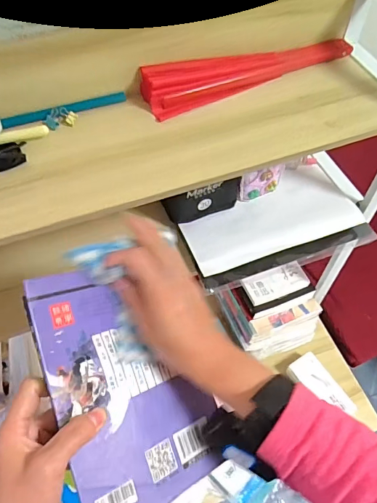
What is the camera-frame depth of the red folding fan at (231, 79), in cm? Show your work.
Edge pixels: (139, 84), (350, 54)
Physical span across the view ≈ 30.5 cm
Apparent span = sqrt((350 - 139)^2 + (84 - 54)^2) = 213 px
Focal length ≈ 410 px
Depth = focal length * physical span / apparent span = 410 * 30.5 / 213 = 58.7 cm
